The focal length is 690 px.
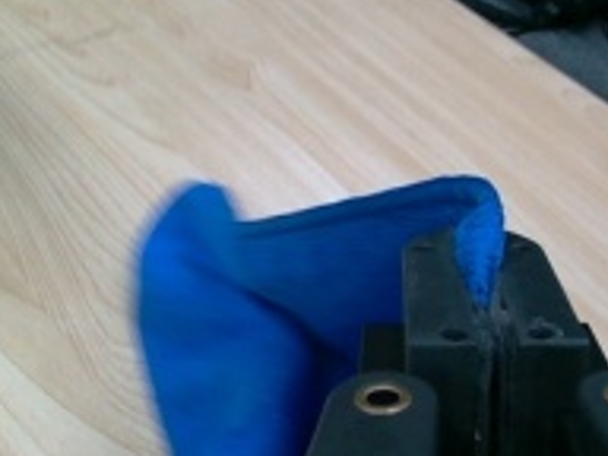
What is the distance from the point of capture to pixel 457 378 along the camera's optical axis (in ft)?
0.247

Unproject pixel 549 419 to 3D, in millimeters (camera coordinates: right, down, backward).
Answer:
(28, 22, -74)

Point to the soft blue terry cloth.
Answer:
(264,315)

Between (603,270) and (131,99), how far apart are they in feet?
0.898

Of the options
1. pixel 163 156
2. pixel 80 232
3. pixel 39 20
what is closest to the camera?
pixel 80 232

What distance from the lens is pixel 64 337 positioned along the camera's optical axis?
0.302 meters

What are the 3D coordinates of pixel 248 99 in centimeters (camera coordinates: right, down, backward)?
(-3.0, -7.4, -41.1)

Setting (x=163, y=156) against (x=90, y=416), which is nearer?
(x=90, y=416)

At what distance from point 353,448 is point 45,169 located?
33.6 cm

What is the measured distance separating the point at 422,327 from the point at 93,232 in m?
0.284

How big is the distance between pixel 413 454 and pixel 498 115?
38.0cm

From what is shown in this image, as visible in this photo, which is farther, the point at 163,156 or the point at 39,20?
the point at 39,20

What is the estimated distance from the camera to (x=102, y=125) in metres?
0.391

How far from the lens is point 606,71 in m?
1.575

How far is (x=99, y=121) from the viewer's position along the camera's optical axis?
39.2cm

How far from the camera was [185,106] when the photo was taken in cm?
40.5

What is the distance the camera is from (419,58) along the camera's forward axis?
1.465ft

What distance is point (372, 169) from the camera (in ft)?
1.232
